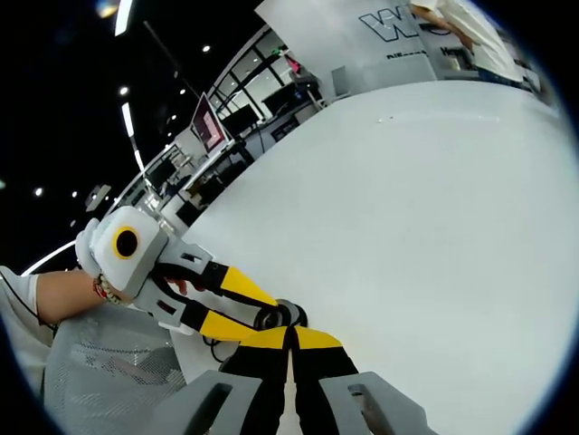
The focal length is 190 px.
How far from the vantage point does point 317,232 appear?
21.1 cm

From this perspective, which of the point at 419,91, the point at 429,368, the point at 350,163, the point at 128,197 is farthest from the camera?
the point at 128,197

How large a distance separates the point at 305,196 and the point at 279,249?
10.0 centimetres

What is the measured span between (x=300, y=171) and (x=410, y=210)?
0.802 feet

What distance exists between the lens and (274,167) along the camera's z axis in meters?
0.484

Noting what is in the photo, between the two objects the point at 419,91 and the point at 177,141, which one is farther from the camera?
the point at 177,141

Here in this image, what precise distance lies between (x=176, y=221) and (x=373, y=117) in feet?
13.084

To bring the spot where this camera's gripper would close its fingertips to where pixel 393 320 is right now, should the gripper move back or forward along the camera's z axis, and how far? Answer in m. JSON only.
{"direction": "back", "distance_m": 0.020}

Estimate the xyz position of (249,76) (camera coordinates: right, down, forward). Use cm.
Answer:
(-88.3, -329.0, 296.2)

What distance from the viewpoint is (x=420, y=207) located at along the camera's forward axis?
15.2 cm

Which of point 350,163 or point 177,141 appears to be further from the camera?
point 177,141

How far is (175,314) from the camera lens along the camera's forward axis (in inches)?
4.86

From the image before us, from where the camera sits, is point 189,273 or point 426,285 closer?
point 426,285

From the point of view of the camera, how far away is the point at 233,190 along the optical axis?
54.1cm

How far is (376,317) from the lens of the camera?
113mm

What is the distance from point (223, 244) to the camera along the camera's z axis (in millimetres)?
322

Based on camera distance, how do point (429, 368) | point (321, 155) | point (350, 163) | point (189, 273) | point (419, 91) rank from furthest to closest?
point (419, 91) > point (321, 155) > point (350, 163) > point (189, 273) > point (429, 368)

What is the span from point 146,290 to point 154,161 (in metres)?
5.871

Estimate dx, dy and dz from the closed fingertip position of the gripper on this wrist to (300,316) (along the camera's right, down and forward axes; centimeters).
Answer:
(0.3, 0.3, 1.3)

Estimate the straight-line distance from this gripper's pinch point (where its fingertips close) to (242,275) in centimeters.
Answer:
5.6

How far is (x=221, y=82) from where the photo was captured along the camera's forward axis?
3.211m

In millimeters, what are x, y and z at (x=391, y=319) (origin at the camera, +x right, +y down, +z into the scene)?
(67, 58, 106)

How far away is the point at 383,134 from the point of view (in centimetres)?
29.7

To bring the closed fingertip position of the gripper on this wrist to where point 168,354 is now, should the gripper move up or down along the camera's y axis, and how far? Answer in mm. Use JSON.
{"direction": "down", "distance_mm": 118}

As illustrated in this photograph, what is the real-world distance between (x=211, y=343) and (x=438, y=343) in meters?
0.207

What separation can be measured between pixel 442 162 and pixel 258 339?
0.260 m

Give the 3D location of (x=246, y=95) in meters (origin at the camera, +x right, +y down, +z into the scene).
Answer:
(-0.991, -3.045, 3.368)
